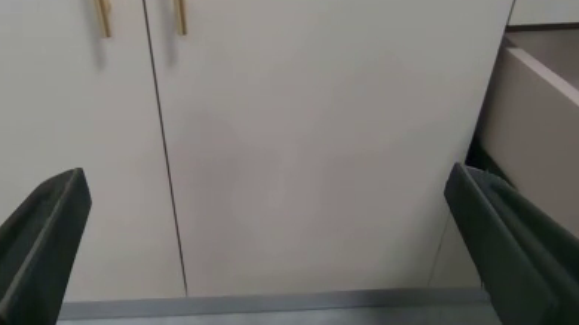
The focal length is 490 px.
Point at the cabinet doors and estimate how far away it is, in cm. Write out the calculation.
Position in the image: (325, 107)
Edges: (162, 112), (477, 112)
Size in the image = 477 − 162 = 315 px
Physical size ≈ 40.6 cm
Depth = focal length × physical size ÷ size in the image = 490 × 40.6 ÷ 315 = 63.2 cm
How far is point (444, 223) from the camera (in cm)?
73.6
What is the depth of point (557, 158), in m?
0.50
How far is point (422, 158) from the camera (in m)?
0.67
